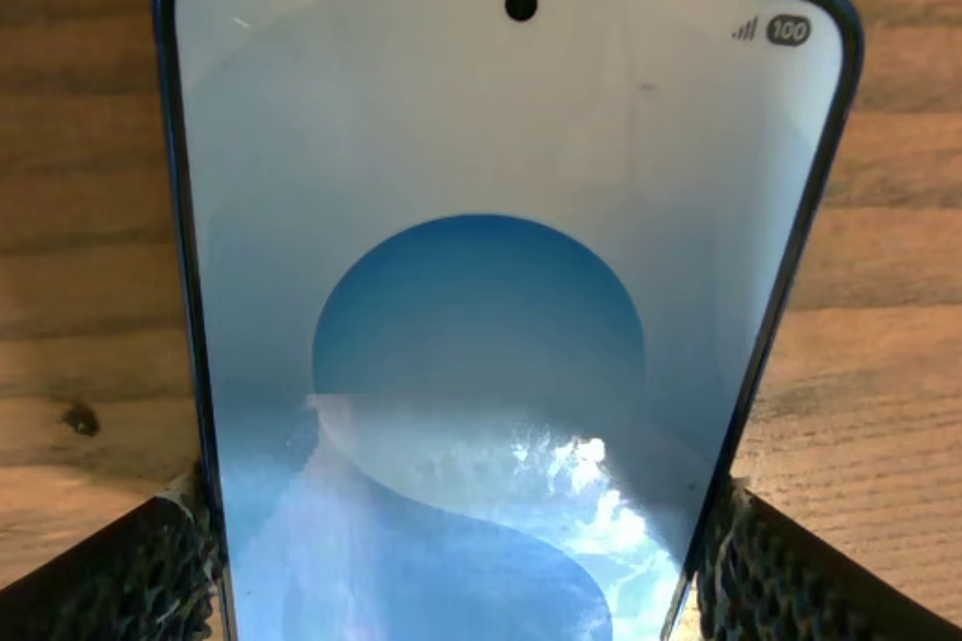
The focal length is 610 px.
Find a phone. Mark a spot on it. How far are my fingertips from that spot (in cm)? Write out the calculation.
Where the fingertips would meet: at (463, 520), depth ≈ 9.5 cm
Phone: at (504, 156), depth ≈ 6.8 cm
Forward = object depth - fingertip depth = 6.8 - 9.5 = -2.7 cm
Right of the fingertips ≈ 0.5 cm
Down from the fingertips ≈ -5.1 cm
Straight-line distance = √(forward² + right² + down²) = √((-2.7)² + 0.5² + (-5.1)²) = 5.8 cm
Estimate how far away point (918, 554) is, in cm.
11.1
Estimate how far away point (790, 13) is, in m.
0.06
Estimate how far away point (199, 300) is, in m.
0.07
